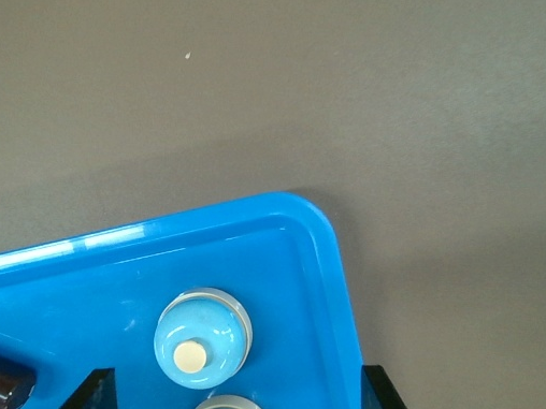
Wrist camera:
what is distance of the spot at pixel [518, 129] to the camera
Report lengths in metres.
0.266 m.
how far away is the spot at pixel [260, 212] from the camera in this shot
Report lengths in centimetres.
The camera is 24.9 cm from the spot at pixel [260, 212].
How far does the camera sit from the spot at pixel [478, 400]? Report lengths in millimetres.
That's 273 mm.
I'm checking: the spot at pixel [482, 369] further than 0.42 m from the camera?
No.
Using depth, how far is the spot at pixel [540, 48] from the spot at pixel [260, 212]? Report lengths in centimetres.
Looks like 20.1 cm.
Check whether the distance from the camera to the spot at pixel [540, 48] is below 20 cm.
No.
